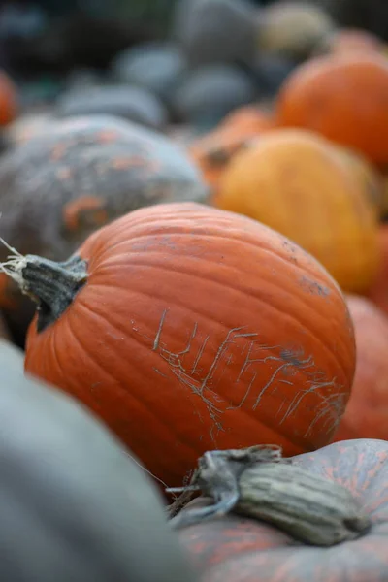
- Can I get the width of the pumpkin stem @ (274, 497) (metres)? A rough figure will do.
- 0.05 m.
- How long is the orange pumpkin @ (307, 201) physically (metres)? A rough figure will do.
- 0.25 m.
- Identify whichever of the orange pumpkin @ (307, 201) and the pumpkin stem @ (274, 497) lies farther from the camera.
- The orange pumpkin.
